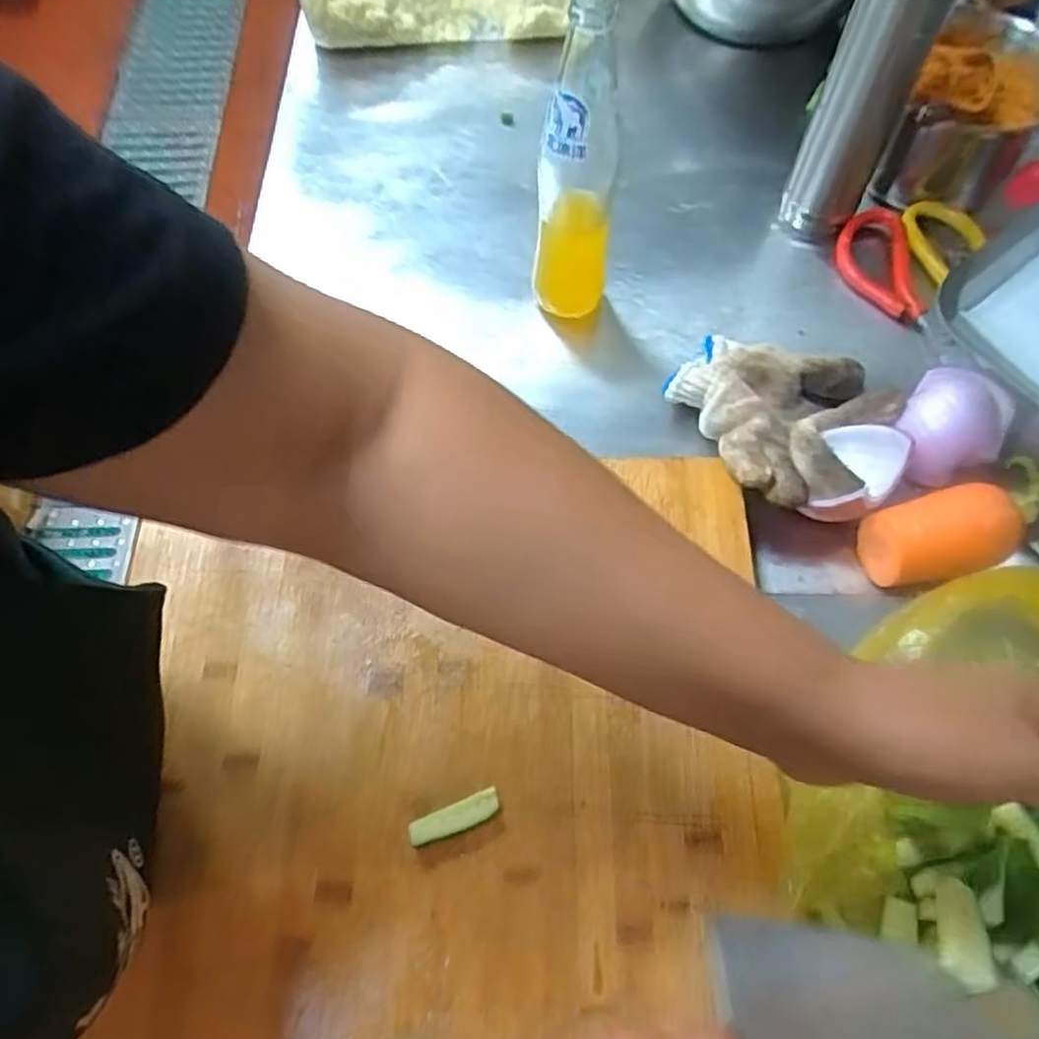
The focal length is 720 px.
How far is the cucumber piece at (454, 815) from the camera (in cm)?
39.7
